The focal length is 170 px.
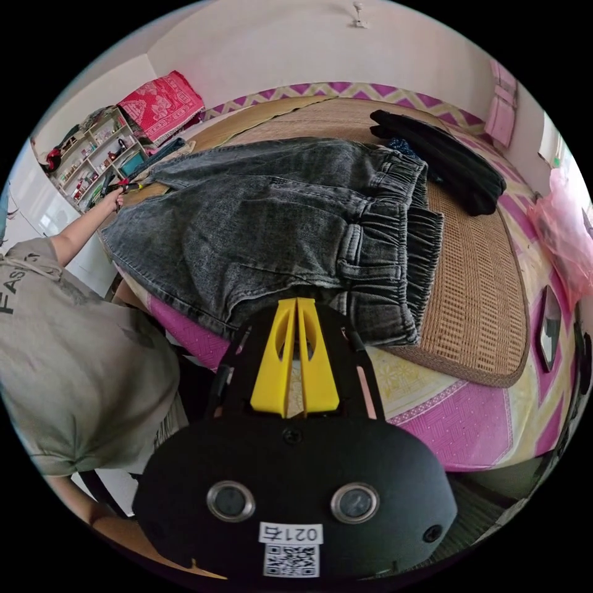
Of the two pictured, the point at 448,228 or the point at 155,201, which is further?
the point at 155,201

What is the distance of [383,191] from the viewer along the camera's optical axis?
29.7cm

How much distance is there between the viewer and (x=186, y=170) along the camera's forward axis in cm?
60.0

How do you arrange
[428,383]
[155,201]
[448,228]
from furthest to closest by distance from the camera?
[155,201] > [448,228] > [428,383]

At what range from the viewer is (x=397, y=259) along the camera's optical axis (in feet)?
0.734

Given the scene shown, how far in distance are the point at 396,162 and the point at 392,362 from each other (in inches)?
19.04

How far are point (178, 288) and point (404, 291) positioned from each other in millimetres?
428

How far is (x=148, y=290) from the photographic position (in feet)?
1.136

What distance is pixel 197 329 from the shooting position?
0.304 meters

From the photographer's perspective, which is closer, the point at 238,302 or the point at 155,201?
the point at 238,302

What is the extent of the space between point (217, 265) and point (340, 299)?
0.241 meters

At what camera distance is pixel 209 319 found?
0.293 metres

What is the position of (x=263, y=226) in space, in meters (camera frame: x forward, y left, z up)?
(0.316, 0.068, 0.145)

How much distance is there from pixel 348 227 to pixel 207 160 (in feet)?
2.637

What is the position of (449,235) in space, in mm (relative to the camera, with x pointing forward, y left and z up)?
(298, -348, 152)

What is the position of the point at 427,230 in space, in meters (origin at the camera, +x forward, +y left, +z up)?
(0.235, -0.217, 0.121)

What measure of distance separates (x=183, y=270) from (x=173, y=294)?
60 millimetres

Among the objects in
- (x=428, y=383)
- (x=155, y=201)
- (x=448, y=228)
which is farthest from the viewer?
(x=155, y=201)

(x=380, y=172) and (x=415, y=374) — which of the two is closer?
(x=415, y=374)

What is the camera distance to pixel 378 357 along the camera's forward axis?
24.8cm

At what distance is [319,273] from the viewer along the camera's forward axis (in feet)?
0.845

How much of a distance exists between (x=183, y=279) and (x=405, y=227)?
17.35 inches

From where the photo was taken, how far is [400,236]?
0.237 metres
